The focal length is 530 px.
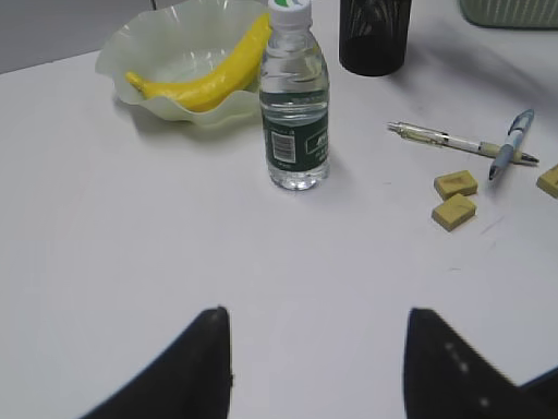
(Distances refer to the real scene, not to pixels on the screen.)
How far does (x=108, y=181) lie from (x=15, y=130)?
0.142 meters

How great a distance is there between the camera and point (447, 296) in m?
0.407

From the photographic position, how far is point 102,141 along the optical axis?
21.98 inches

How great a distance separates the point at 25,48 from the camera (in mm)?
648

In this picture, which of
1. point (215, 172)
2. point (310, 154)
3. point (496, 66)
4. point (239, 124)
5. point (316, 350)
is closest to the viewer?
point (316, 350)

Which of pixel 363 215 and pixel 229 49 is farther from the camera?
pixel 229 49

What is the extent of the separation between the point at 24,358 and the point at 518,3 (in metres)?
0.625

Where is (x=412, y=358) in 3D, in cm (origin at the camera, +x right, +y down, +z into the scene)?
(2.7, 3.0, 10.9)

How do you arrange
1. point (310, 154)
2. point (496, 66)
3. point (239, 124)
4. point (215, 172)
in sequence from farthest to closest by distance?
point (496, 66)
point (239, 124)
point (215, 172)
point (310, 154)

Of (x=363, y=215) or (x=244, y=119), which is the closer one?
(x=363, y=215)

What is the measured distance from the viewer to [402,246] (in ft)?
1.448

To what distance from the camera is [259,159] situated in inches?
20.64

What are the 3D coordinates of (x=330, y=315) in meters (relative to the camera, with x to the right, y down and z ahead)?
(0.039, 0.080, 0.402)

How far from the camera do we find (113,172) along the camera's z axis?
0.525 m

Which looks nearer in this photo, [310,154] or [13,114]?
[310,154]

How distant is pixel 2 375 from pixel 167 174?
217mm

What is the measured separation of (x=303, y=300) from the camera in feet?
1.352

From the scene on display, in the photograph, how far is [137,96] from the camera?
0.546 m

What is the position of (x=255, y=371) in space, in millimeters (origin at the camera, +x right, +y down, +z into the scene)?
(-16, 112, 376)

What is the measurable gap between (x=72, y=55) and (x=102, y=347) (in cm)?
42.0

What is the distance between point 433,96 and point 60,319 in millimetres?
421

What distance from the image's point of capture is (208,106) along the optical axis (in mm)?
556

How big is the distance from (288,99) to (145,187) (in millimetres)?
171
